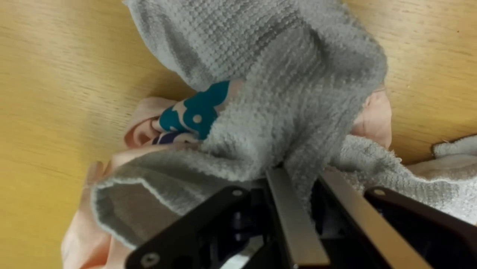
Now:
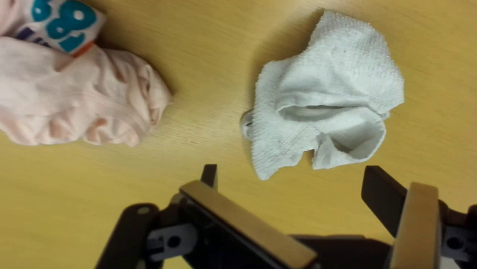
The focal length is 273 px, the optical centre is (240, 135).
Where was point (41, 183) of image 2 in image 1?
out of view
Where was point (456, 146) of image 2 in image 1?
out of view
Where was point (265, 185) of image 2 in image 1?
out of view
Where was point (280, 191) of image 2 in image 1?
out of view
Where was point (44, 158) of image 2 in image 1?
out of view
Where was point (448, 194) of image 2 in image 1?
out of view
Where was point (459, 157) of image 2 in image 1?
out of view
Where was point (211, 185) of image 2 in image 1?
on the gripper
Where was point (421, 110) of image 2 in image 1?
out of view
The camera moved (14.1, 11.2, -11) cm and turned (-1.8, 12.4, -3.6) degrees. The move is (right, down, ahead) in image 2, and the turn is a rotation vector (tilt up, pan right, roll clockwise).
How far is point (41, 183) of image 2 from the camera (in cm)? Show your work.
In image 1: out of view, so can't triangulate
Depth ≈ 42.7 cm
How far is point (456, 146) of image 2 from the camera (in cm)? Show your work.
In image 1: out of view, so can't triangulate
Depth ≈ 38.7 cm
